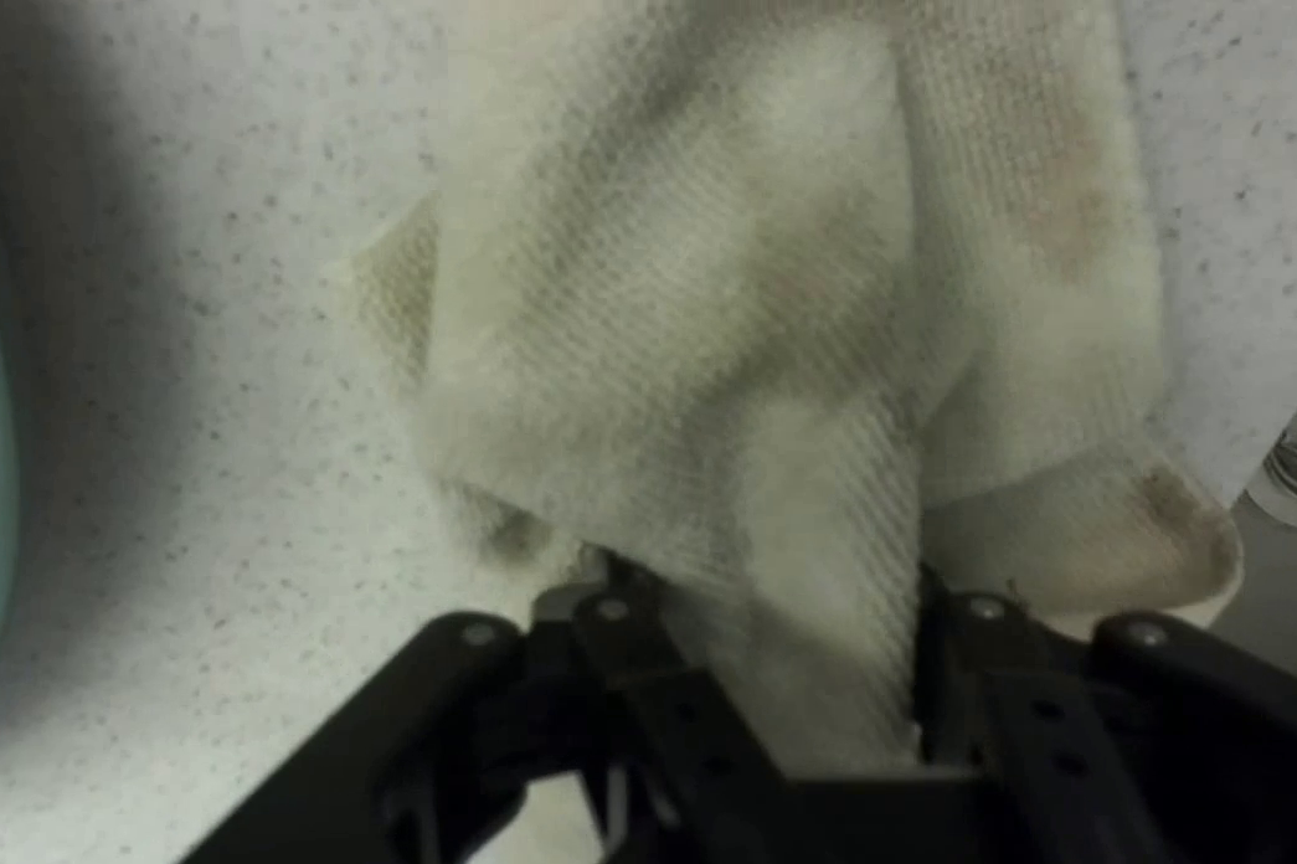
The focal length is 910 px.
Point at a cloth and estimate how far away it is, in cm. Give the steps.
Position in the image: (755, 310)
Edges: (424, 441), (1161, 276)
Size in pixels = sqrt((1161 - 424)^2 + (441 - 276)^2) = 755 px
Physical size: about 12.1 cm
Depth = focal length * physical size / size in pixels = 910 * 12.1 / 755 = 14.6 cm
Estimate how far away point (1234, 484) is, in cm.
17.1
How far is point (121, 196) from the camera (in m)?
0.147
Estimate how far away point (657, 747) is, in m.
0.091
